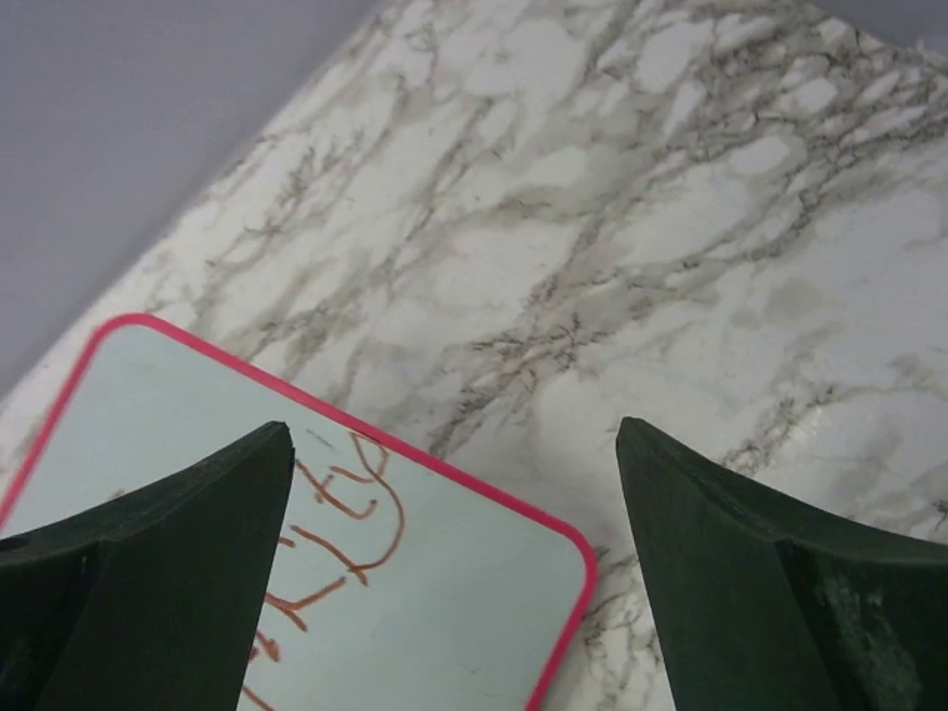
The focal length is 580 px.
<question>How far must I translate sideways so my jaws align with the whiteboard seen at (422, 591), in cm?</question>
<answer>Left by 2cm.</answer>
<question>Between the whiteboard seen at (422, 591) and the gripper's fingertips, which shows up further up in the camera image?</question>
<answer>The gripper's fingertips.</answer>
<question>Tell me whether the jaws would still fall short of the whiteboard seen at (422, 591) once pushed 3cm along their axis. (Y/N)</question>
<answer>N.</answer>
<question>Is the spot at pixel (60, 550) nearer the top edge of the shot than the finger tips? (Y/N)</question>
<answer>N.</answer>
